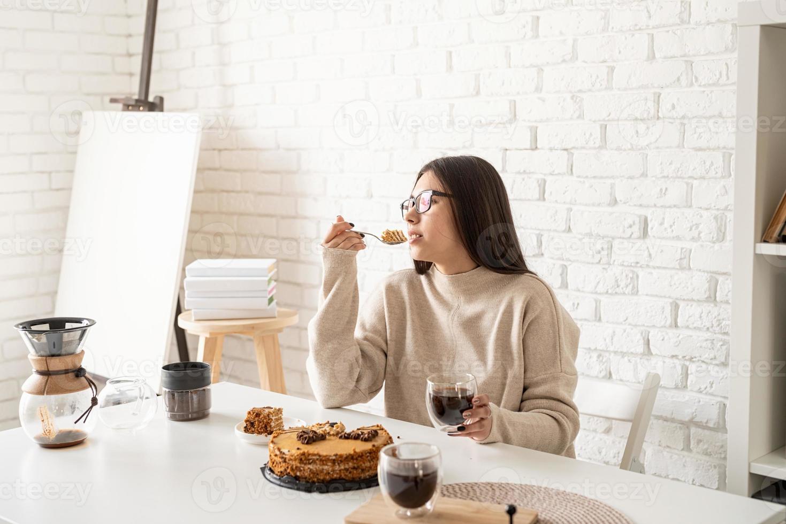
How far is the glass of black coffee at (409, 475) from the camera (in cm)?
115.9
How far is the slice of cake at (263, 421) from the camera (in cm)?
161.4
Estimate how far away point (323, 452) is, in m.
1.38
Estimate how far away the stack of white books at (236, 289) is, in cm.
281.4
